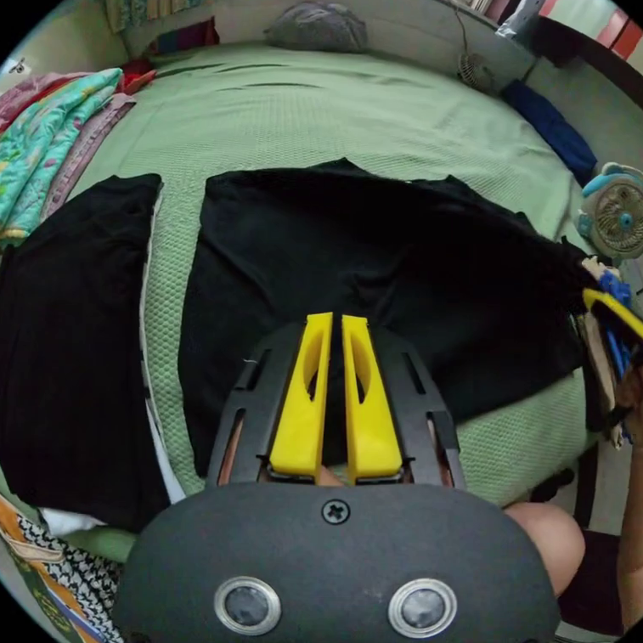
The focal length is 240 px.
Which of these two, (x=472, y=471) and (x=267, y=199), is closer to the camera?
(x=472, y=471)

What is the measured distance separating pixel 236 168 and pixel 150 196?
0.113 m

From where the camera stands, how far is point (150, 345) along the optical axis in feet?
0.597

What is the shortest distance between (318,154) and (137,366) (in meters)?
0.314

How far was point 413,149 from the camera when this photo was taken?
30.8 centimetres

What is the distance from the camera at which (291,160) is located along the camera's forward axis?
0.265 m

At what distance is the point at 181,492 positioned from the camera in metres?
0.145

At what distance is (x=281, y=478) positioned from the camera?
0.061 metres

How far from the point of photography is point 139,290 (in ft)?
0.552

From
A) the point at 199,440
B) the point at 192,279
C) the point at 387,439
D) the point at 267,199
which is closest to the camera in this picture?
the point at 387,439

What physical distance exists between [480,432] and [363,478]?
0.672 ft

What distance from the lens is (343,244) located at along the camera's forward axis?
9.44 inches

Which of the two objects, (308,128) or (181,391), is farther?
(308,128)

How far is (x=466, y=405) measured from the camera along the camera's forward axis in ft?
0.662

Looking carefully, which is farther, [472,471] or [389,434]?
[472,471]

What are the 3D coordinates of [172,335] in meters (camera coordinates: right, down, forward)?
(-0.130, 0.011, 0.186)

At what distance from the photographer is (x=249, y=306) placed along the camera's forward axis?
210mm

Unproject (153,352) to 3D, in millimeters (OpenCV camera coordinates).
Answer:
(-149, 26, 181)

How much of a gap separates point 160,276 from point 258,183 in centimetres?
14.9

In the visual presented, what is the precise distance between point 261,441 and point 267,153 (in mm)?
330

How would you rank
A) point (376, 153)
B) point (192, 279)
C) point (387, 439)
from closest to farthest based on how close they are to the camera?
point (387, 439), point (192, 279), point (376, 153)

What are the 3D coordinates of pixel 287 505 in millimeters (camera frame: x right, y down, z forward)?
(-9, 44, 46)

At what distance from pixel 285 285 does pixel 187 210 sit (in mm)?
148
